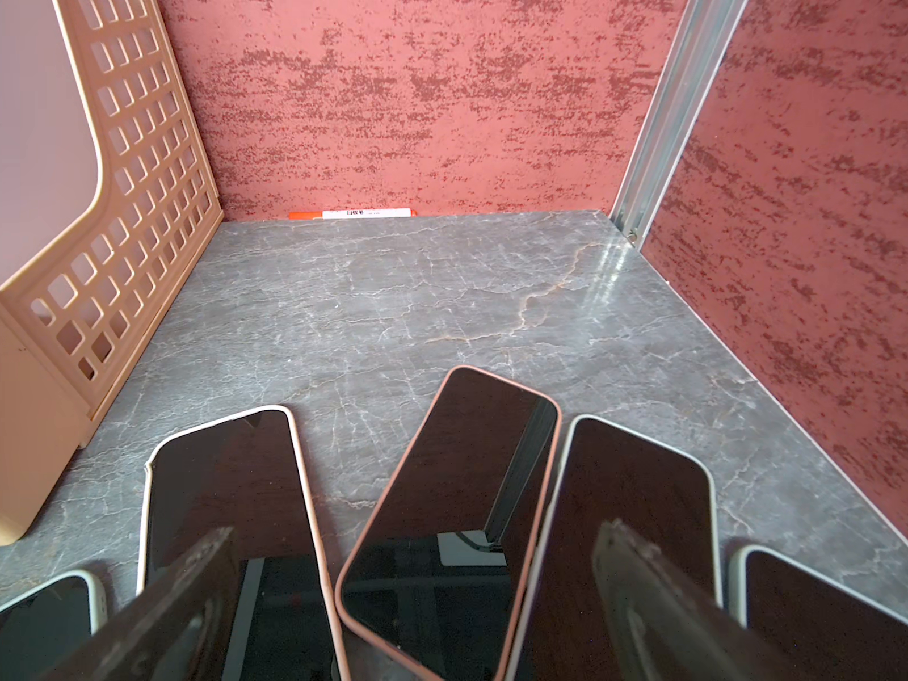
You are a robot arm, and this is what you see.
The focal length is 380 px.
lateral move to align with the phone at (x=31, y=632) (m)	0.154 to the left
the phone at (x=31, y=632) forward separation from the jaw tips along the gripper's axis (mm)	23
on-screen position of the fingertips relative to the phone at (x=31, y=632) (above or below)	above
